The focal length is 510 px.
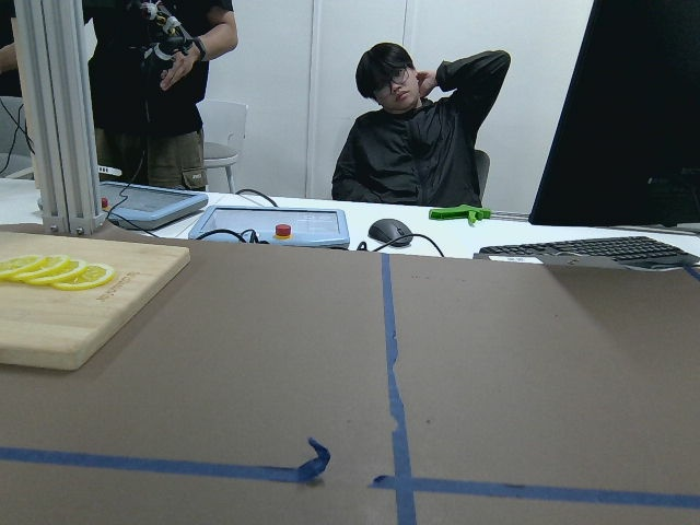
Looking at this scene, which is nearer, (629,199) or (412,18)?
(629,199)

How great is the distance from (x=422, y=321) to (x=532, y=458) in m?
0.190

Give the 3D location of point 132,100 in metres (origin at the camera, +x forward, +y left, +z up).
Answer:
(1.529, 0.661, 0.486)

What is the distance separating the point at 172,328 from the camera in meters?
0.444

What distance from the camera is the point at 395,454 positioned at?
317mm

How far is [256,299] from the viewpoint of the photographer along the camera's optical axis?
51.3 cm

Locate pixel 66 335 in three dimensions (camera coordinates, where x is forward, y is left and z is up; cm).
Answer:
(38.8, 21.9, -5.7)

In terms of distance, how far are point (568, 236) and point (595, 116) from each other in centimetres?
55.5

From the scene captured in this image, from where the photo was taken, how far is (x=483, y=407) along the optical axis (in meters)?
0.369

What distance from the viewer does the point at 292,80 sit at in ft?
7.921

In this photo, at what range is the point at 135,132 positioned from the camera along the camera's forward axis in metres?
1.571

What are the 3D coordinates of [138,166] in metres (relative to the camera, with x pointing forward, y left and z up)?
(1.614, 0.680, 0.300)

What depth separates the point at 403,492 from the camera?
28.9 cm

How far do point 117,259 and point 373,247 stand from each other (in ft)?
1.805

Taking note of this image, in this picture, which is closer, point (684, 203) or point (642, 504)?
point (642, 504)

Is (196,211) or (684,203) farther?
(196,211)

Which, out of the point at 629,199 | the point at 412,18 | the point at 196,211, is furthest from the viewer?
the point at 412,18

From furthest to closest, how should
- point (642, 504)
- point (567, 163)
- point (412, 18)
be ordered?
point (412, 18) > point (567, 163) > point (642, 504)

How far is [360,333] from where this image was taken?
46.1 centimetres

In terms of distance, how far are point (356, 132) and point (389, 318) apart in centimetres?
144.9

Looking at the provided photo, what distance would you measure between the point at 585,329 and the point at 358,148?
55.61 inches

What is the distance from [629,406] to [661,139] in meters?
0.481

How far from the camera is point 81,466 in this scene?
0.289m
